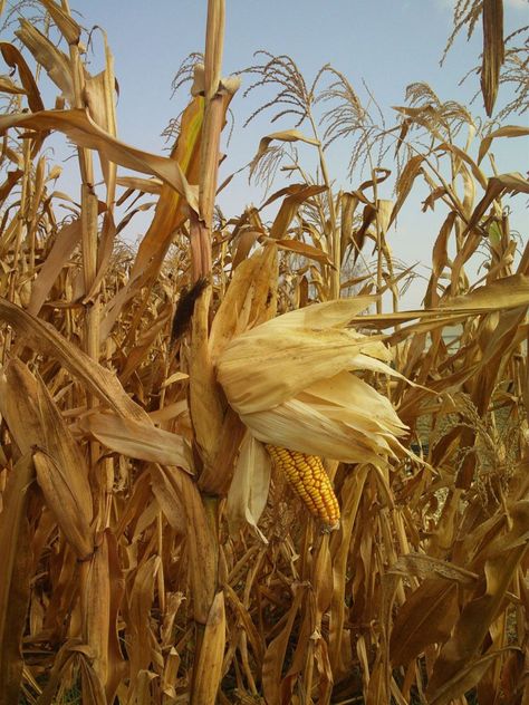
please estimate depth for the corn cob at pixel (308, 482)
It's 90.3 cm away.

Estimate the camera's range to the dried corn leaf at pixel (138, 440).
Maybe 92.5 cm.

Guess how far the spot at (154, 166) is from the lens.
Estimated at 90.3 cm.

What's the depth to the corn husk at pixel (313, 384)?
It's about 90.6 cm away.

